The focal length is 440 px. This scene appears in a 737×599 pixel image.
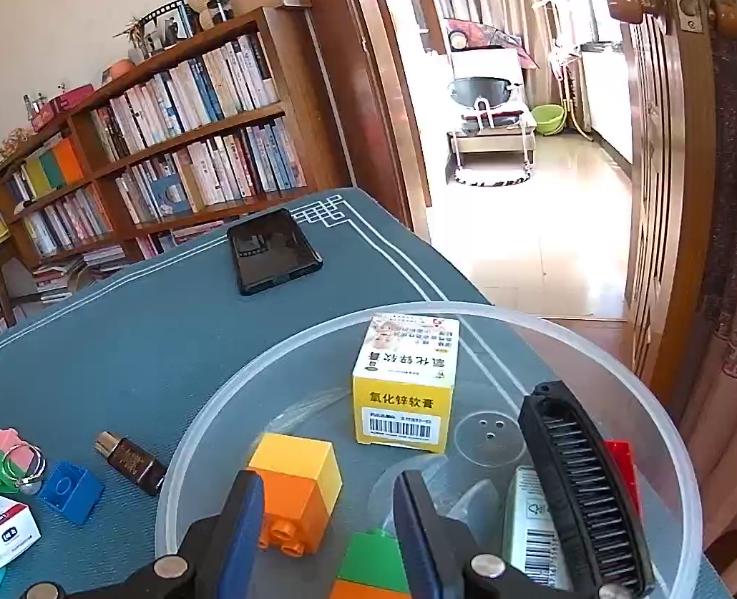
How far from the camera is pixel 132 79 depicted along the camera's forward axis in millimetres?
1074

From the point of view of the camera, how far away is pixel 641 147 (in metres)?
0.956

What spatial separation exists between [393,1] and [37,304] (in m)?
2.432

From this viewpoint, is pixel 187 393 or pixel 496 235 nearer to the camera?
pixel 187 393

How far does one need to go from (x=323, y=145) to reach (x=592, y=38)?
11.711ft

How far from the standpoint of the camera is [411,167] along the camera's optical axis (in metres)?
1.388

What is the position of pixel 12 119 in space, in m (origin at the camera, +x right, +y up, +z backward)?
(-1.607, 0.945, -1.441)

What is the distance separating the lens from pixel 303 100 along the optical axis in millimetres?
1049

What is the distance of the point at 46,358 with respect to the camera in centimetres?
37.5

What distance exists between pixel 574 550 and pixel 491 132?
3.100m

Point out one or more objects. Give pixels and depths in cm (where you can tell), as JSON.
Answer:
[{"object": "yellow box", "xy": [406, 392], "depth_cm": 18.4}, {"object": "green-orange block", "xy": [372, 591], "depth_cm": 11.8}, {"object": "yellow-orange block", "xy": [297, 480], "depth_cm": 16.0}, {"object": "clear bowl", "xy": [669, 441]}, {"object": "white tube", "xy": [533, 527], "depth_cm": 13.7}, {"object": "black comb", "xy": [587, 498], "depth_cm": 13.0}]

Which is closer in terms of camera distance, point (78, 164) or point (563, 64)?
point (78, 164)

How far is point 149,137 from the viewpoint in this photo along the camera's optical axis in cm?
122.4

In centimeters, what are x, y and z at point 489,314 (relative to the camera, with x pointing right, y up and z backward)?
(6.6, -0.7, -23.3)

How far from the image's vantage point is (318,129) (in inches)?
44.11

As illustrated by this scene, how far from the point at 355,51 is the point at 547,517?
122.7 cm

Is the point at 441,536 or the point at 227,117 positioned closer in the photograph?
the point at 441,536

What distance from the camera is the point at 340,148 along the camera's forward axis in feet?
4.050
